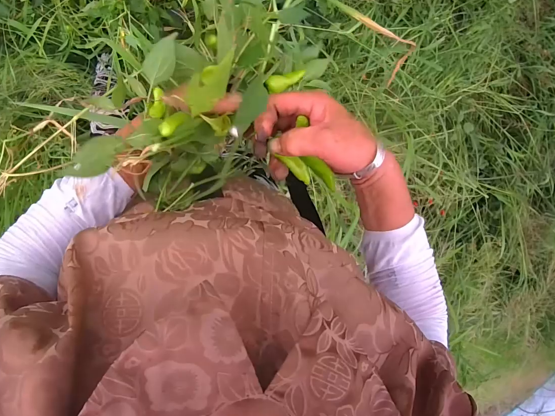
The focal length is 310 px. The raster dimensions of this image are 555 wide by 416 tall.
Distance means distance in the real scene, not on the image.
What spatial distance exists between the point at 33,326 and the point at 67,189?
0.189 meters

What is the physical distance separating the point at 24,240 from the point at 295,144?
0.271 metres

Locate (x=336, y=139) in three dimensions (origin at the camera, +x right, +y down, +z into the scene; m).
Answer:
(0.051, -0.056, 0.252)

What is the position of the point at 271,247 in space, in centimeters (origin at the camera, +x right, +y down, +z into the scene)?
(-0.3, 2.3, 18.1)

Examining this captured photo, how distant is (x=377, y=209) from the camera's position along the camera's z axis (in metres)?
0.296

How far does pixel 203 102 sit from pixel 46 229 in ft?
0.629

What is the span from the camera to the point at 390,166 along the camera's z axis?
0.889 ft

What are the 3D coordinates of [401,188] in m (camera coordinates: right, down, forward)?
(0.121, -0.016, 0.280)

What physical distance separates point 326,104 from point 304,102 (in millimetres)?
20

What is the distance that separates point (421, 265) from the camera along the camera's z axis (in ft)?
0.977

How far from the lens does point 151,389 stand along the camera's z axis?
4.14 inches

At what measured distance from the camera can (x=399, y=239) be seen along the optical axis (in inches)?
11.36

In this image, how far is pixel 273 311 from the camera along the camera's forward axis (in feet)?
0.556

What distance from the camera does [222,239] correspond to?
17.8cm

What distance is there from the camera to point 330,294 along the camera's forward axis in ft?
0.603

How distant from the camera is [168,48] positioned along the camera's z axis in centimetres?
22.4
